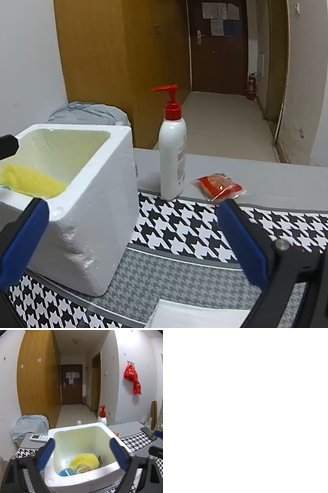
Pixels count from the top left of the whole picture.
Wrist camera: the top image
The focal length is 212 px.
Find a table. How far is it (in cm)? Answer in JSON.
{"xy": [201, 263], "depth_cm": 24.6}
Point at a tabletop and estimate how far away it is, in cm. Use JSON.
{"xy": [287, 177], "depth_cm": 36.4}
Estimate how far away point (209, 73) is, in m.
3.473
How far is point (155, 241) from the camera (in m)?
0.294
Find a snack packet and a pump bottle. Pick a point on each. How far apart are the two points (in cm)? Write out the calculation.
Snack packet: pixel (218, 186), depth ≈ 35.1 cm
Pump bottle: pixel (171, 157), depth ≈ 33.0 cm
Difference in the image plane ≈ 10.8 cm
Depth difference = 35.1 - 33.0 = 2.1 cm
Straight-line distance = √(difference in the image plane² + depth difference²) = √(10.8² + 2.1²) = 11.0 cm
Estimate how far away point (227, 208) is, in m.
0.098
